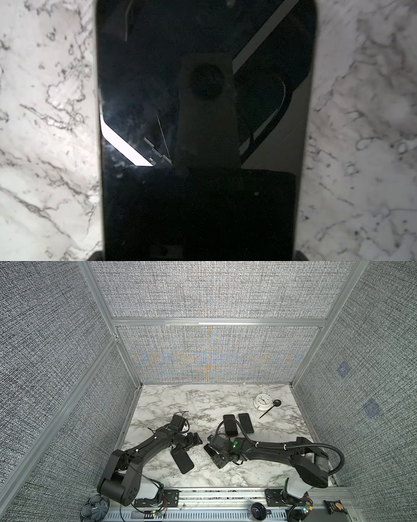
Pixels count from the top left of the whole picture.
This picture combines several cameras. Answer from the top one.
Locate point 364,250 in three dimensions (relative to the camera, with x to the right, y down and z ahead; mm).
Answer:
(80, 58, 127)

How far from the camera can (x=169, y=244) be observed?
7.8 centimetres

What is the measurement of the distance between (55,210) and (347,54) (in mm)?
161

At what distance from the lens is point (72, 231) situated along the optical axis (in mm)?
121

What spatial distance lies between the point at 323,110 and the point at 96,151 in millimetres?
112

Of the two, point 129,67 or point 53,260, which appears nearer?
point 129,67

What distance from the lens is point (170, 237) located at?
0.256ft

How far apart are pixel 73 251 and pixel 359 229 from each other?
0.148m

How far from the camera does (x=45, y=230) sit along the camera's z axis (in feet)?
0.395

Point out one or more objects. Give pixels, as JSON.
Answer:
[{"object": "glossy pale-rimmed phone", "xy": [200, 109]}]

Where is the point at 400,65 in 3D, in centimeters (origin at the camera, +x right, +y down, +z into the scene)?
(9.0, -2.9, 11.6)

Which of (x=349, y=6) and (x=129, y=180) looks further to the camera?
(x=349, y=6)

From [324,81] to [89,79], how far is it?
11.2 centimetres

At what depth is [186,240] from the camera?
0.257 ft

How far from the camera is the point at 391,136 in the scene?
0.395 feet

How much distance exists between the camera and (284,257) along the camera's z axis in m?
0.082

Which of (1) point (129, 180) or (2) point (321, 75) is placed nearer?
(1) point (129, 180)

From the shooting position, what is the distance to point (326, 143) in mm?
120
